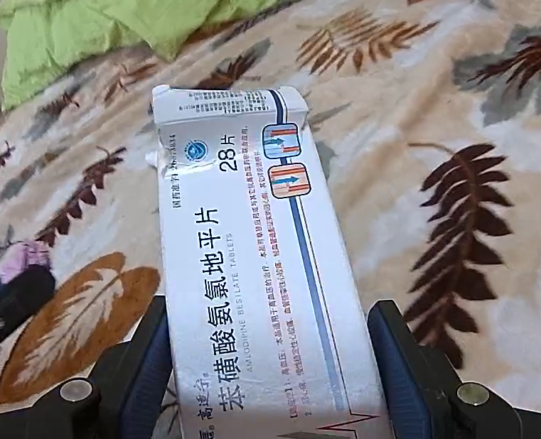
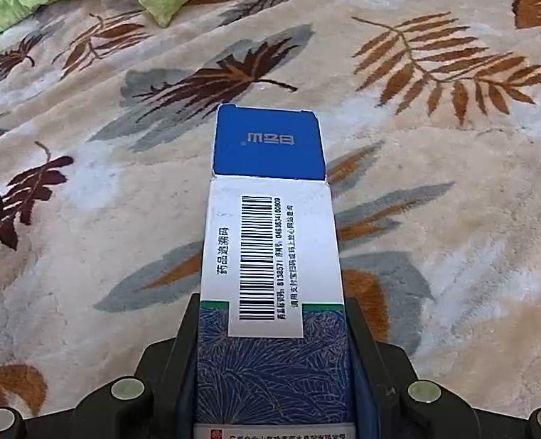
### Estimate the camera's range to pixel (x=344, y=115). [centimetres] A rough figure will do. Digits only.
26

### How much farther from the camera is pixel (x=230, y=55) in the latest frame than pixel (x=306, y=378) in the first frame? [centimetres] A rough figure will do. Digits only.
24

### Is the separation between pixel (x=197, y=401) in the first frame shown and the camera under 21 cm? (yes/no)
Yes.

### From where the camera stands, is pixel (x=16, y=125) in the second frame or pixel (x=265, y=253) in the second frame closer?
pixel (x=265, y=253) in the second frame

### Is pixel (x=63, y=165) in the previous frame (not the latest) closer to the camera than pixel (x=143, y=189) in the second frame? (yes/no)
No.

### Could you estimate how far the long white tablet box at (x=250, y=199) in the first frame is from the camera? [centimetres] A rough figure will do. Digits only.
13

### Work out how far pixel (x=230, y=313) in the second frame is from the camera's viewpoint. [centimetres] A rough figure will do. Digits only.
10

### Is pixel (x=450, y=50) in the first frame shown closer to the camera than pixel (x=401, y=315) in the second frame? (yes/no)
No.

